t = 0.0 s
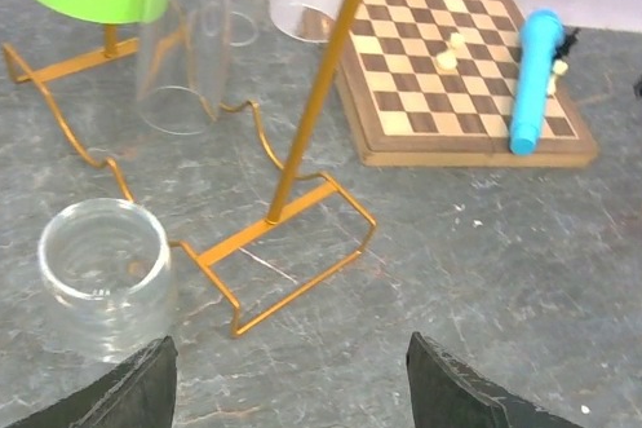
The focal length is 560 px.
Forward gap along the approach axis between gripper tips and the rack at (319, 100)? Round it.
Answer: 0.24 metres.
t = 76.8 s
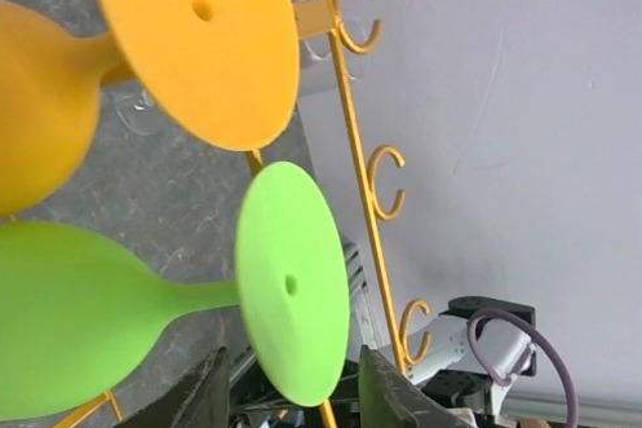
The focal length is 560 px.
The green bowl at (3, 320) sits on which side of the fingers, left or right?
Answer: Left.
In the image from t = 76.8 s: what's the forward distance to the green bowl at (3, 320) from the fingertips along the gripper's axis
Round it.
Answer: 0.03 metres.
